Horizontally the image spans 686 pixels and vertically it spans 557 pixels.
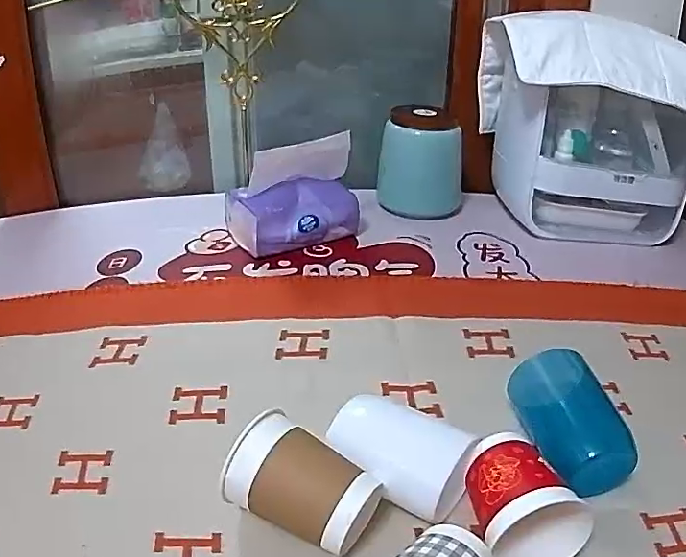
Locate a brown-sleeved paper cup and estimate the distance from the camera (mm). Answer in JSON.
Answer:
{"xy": [305, 489], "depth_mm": 323}

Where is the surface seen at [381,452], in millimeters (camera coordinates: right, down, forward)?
(24, 109, 358)

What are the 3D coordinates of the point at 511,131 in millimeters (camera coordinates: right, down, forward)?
(212, -197, 726)

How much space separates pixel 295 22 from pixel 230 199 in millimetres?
291

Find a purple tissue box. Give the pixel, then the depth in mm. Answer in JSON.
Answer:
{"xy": [291, 216], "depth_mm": 672}

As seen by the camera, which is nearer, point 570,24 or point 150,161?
point 570,24

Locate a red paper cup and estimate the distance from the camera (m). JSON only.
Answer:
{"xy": [526, 508], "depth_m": 0.297}

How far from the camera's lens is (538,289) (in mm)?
633

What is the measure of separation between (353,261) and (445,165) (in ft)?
0.62

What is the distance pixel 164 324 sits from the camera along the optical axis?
0.56 meters

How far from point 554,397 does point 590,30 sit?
47.4 centimetres

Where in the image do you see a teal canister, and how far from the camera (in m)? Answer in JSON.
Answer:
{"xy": [420, 163], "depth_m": 0.736}

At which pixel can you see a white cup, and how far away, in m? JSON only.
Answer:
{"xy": [406, 455], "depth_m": 0.352}

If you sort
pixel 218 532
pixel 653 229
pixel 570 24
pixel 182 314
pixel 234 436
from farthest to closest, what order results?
pixel 653 229 → pixel 570 24 → pixel 182 314 → pixel 234 436 → pixel 218 532

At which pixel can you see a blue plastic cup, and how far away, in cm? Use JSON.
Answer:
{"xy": [574, 422], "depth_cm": 37.9}

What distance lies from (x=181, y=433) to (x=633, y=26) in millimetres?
696

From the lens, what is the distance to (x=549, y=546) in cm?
32.6

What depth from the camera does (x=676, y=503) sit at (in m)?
0.37

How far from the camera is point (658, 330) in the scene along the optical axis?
57.6 centimetres

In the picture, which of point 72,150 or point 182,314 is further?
point 72,150

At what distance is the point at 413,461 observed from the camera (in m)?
0.35

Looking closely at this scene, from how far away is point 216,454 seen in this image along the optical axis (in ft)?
1.35

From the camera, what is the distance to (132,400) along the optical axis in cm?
46.2
